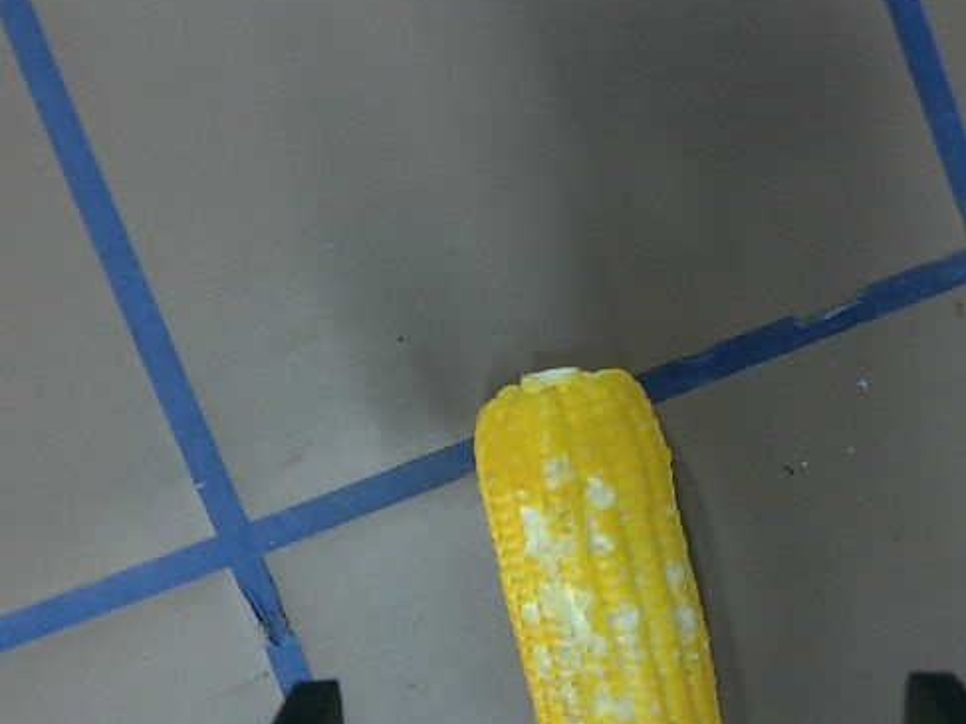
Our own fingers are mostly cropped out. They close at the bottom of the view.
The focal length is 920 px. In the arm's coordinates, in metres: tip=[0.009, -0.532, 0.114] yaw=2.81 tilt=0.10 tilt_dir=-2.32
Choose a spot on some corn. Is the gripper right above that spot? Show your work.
Corn: pixel (600, 586)
Where the gripper would land: (588, 599)
Offset right in the picture ≈ 0.003 m
Offset up in the picture ≈ 0.003 m
Picture right, in the arm's axes = (cos(yaw), sin(yaw)) = (cos(2.81), sin(2.81)) = (-0.946, 0.326)
Picture up, in the arm's axes = (-sin(yaw), cos(yaw)) = (-0.326, -0.946)
Move = offset right · picture right + offset up · picture up = 0.003 · (-0.946, 0.326) + 0.003 · (-0.326, -0.946) = (-0.004, -0.002) m
Goal = tip + move = (0.009, -0.532) + (-0.004, -0.002) = (0.005, -0.534) m
Distance to move = √((-0.004)² + (-0.002)²) = 0.004 m
Lined up (within 0.02 m)? 0.004 < 0.02, so yes
